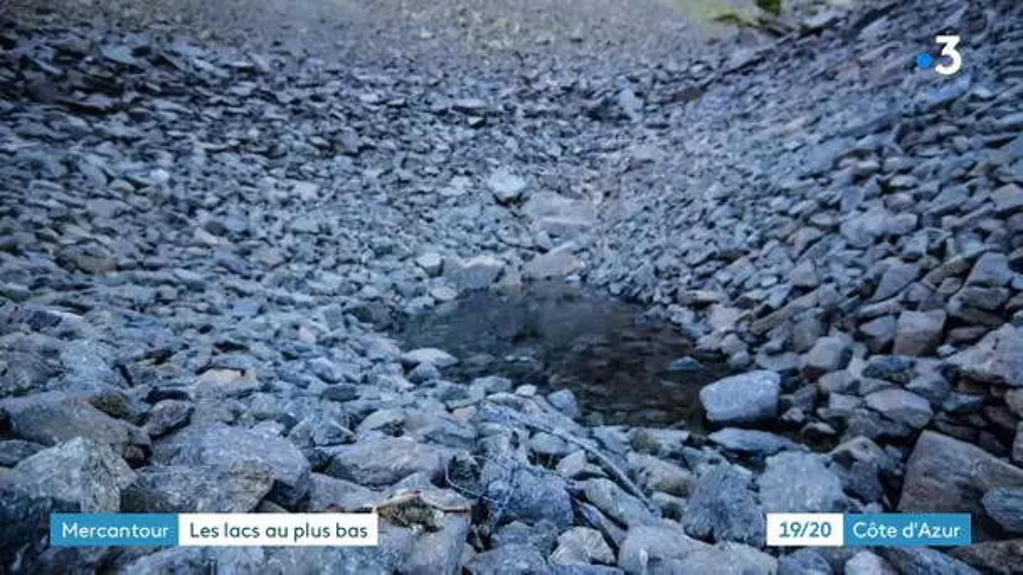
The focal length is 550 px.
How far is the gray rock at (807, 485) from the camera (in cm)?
228.3
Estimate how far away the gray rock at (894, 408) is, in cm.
265.8
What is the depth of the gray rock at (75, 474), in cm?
114.5
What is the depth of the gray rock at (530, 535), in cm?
152.5
